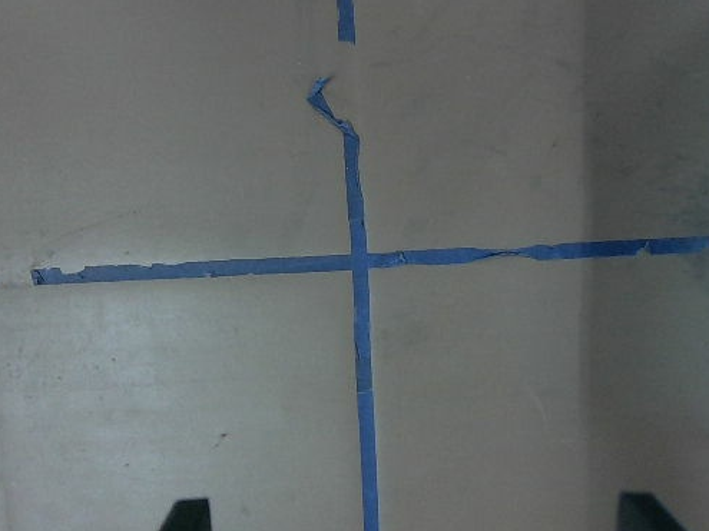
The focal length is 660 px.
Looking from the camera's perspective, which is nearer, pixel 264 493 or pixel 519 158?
pixel 519 158

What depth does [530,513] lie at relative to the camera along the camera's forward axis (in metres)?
0.435

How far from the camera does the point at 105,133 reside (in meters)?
0.415

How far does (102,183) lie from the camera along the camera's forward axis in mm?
419

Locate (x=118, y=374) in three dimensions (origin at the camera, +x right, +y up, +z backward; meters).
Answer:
(-0.154, -0.071, -0.434)

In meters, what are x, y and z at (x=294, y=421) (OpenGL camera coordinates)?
(-0.039, -0.102, -0.434)

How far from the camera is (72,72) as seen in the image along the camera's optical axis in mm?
411

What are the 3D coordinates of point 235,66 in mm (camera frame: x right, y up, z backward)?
(-73, 122, -407)

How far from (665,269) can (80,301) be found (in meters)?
0.372

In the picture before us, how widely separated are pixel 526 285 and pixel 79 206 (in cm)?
28.7

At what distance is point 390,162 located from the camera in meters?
0.411

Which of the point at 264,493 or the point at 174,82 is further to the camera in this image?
the point at 264,493

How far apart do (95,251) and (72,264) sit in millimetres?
17

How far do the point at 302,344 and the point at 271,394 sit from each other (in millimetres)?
39

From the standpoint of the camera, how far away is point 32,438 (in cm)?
44.2

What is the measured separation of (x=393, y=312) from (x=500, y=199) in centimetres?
9.8

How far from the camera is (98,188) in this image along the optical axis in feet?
1.377

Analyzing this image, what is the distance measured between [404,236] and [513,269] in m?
0.072

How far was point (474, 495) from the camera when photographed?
17.14 inches

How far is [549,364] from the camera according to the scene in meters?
0.423
